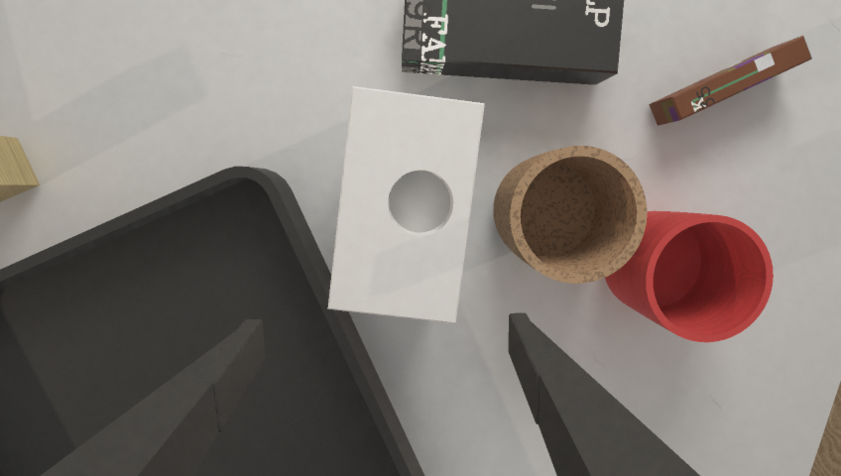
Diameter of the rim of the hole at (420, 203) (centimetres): 2.1
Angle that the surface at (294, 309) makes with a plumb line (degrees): 90
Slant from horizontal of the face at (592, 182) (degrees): 87
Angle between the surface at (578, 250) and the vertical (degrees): 4
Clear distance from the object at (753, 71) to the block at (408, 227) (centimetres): 8.7
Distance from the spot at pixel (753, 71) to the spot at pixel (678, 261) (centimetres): 8.7
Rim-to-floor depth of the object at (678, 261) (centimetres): 4.6
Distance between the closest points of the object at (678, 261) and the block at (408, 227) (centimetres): 7.4
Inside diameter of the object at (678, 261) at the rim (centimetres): 4.4
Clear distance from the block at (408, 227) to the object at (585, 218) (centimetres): 1.9
